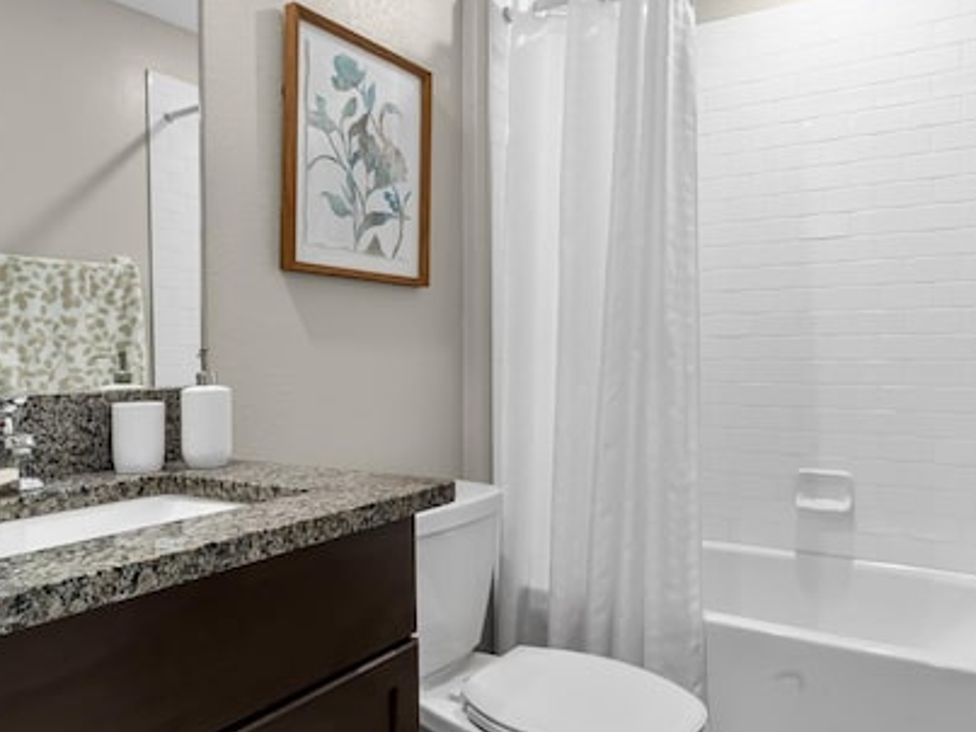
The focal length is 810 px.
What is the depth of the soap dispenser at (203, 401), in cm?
133.5
